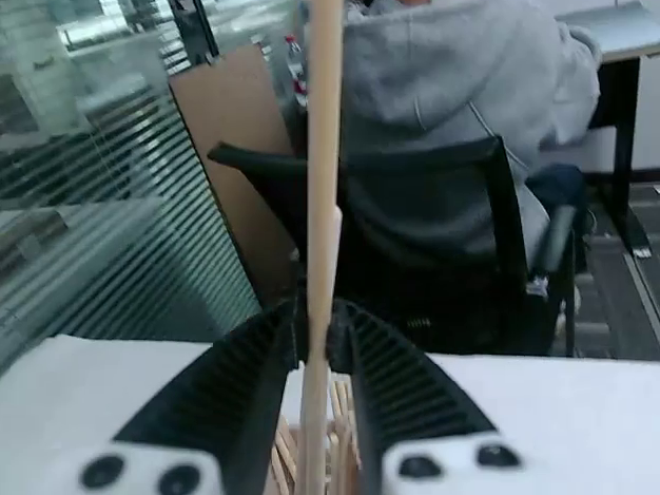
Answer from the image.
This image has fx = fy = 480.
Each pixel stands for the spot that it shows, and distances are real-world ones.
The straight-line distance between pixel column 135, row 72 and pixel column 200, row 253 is four hundred thirty-three millimetres.
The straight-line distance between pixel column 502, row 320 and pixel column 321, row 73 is seven hundred sixty-three millimetres.
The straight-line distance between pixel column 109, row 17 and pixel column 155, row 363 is six hundred ninety-nine millimetres.
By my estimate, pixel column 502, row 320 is eight hundred two millimetres from the camera.
